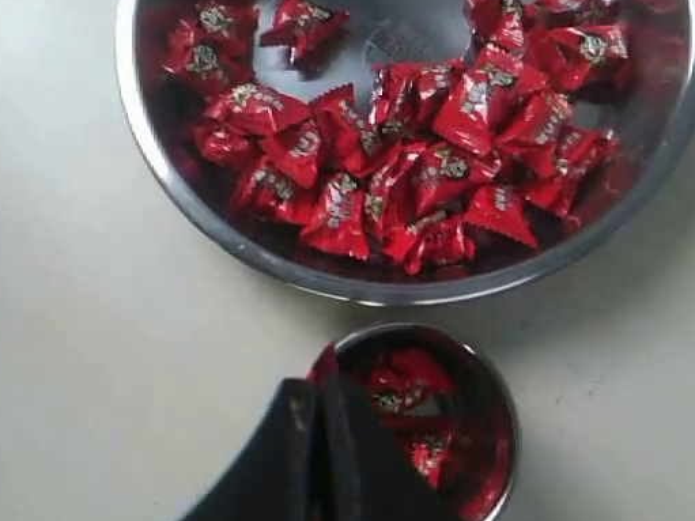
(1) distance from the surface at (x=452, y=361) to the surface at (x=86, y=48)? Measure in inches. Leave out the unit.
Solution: 8.8
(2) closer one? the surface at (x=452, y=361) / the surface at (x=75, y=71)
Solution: surface at (x=452, y=361)
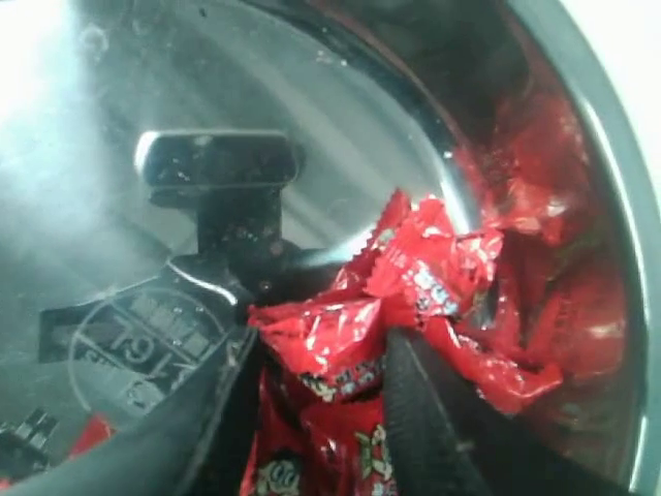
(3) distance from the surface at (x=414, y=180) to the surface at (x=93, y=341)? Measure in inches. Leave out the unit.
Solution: 3.5
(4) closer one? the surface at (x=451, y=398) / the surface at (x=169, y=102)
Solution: surface at (x=451, y=398)
